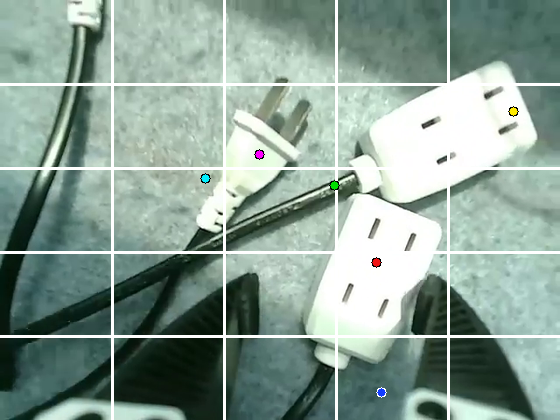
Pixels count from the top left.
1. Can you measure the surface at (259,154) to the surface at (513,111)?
7.9 cm
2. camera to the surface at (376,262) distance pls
12.4 cm
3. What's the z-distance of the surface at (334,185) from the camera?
13.1 cm
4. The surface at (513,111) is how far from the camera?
12.1 cm
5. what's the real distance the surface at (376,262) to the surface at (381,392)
5.2 cm
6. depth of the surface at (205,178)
13.6 cm
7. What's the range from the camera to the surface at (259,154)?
12.5 cm
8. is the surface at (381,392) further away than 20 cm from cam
no
